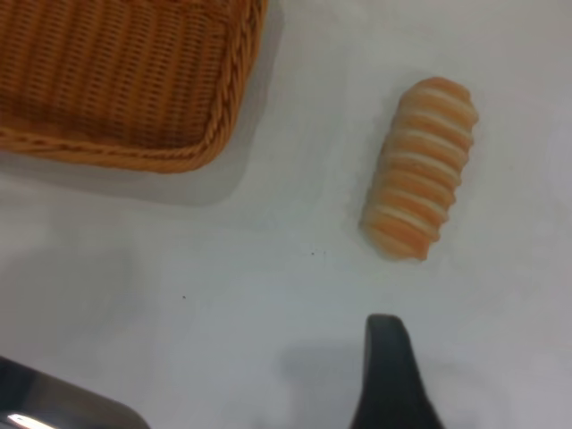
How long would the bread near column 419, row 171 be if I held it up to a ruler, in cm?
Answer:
About 14.6 cm.
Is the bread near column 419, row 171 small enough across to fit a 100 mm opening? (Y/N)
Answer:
Y
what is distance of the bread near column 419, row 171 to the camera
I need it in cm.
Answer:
Somewhere near 39.7 cm.
